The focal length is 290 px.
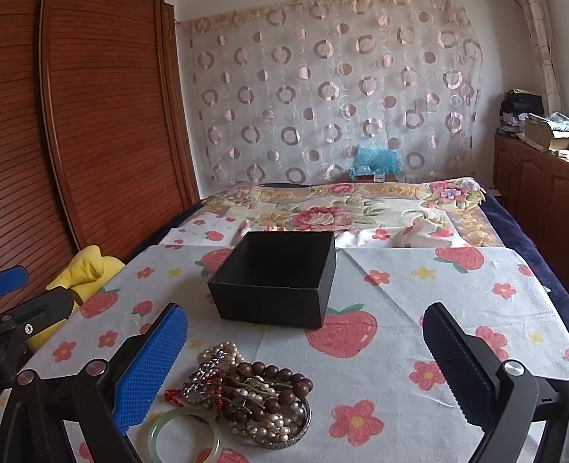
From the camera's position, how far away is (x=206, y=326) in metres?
0.333

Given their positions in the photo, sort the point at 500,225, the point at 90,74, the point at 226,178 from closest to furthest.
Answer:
the point at 90,74 → the point at 500,225 → the point at 226,178

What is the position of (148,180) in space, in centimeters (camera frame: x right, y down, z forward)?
(-61.8, -22.6, 120.3)

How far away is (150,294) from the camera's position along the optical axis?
0.409 meters

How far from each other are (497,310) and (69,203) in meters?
1.119

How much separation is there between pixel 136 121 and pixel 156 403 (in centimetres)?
119.5

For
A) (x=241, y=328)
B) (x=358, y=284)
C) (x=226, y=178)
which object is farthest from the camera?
(x=226, y=178)

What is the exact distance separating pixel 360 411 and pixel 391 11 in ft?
7.463

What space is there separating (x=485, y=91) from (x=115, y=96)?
2310 mm

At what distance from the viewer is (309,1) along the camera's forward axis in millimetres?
1640

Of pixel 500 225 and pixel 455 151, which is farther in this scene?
pixel 455 151

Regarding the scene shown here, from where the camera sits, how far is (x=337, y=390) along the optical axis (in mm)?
230

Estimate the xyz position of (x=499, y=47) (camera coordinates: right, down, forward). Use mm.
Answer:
(1578, -1375, 1384)

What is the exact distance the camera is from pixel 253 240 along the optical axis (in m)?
0.417

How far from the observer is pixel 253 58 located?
192.7 cm

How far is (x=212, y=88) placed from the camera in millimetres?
2099

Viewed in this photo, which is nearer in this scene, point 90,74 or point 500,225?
point 90,74

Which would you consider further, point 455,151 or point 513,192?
point 455,151

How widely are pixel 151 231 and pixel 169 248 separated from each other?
78.1cm

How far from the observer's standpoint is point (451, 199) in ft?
3.900

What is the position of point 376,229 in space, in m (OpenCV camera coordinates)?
(0.343, -0.008, 1.044)

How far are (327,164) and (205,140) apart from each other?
103.7cm

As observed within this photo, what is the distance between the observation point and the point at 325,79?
6.203 feet
